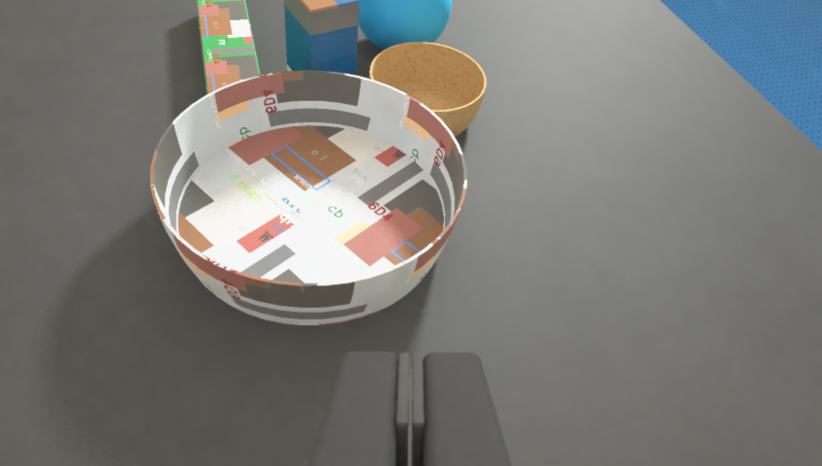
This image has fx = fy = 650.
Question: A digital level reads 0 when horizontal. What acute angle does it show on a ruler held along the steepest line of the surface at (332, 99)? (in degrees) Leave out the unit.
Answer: 81

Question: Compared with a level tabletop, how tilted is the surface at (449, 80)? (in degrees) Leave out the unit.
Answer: 71

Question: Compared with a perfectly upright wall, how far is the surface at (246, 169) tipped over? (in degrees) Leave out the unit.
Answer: 90

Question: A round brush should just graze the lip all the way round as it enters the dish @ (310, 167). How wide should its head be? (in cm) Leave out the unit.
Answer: 12.7

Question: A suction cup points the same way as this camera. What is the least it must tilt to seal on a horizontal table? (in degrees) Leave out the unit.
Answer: 42

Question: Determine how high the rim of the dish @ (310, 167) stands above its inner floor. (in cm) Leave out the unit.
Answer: 2.9

